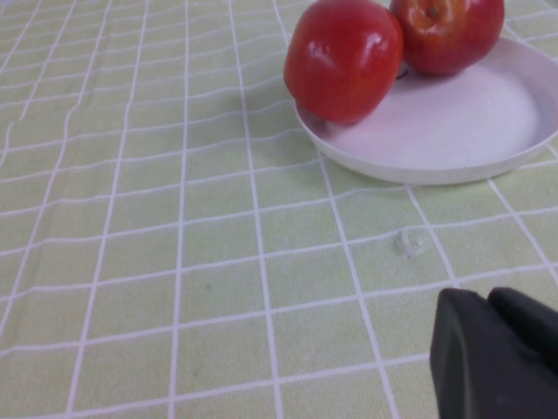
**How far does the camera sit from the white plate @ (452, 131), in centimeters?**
~36.6 centimeters.

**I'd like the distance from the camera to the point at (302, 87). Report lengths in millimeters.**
~363 millimeters.

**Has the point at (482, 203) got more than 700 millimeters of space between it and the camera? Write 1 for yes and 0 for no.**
0

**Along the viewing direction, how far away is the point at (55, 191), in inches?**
~15.0 inches.

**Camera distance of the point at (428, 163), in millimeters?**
~345 millimeters.

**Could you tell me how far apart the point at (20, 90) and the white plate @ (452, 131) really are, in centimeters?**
~40.0 centimeters.

